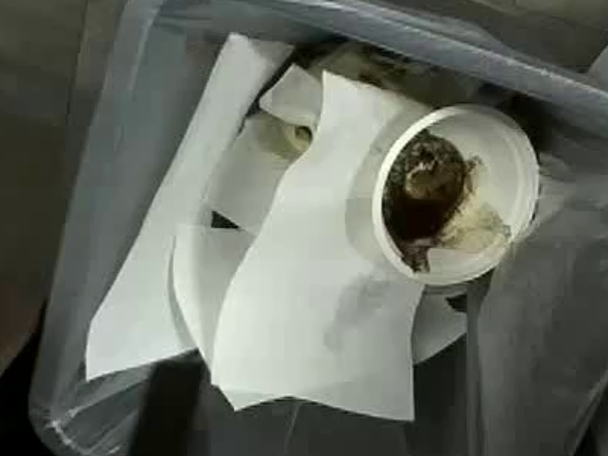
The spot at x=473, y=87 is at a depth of 35.7 inches.
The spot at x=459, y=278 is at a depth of 37.0 inches.
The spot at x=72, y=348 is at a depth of 33.1 inches.
